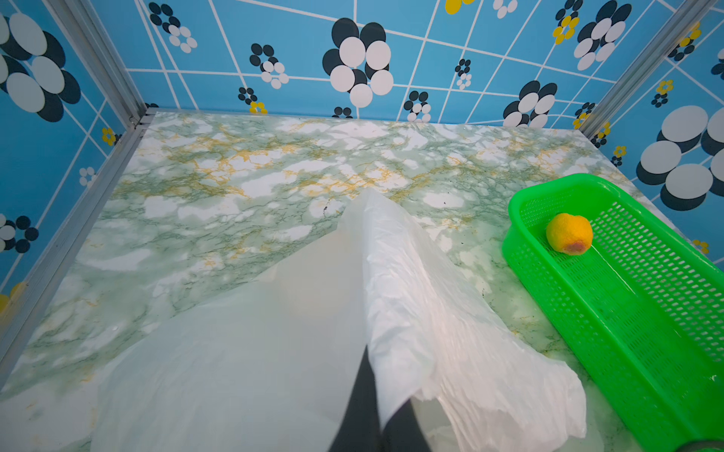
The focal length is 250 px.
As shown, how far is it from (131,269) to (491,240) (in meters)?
0.54

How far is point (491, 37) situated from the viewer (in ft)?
1.85

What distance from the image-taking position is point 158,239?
0.35m

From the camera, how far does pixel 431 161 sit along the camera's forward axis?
1.833 feet

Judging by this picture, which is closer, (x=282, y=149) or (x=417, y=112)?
(x=282, y=149)

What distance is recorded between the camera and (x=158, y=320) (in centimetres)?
29.7

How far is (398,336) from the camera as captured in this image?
85 mm

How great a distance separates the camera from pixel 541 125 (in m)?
0.77

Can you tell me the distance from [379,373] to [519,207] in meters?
0.37

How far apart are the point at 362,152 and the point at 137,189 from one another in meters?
0.38

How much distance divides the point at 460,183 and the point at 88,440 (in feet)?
1.93

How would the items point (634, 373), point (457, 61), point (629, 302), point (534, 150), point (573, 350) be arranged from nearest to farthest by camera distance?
point (634, 373)
point (573, 350)
point (629, 302)
point (457, 61)
point (534, 150)

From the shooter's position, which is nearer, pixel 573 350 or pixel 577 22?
pixel 573 350

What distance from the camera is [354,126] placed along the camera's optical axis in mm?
589

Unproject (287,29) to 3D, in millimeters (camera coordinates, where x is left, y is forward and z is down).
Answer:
(174, 484, -321)

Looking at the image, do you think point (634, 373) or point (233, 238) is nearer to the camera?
point (634, 373)

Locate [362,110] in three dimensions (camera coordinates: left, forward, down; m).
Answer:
(0.037, 0.632, -0.230)

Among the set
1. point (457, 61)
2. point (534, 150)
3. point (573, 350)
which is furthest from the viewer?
point (534, 150)

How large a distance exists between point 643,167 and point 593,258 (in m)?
0.42

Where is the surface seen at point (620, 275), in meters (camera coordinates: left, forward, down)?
(-0.429, 0.448, 0.111)

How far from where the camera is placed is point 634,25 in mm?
592

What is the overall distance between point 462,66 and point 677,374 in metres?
0.63

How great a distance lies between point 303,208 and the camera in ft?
1.40
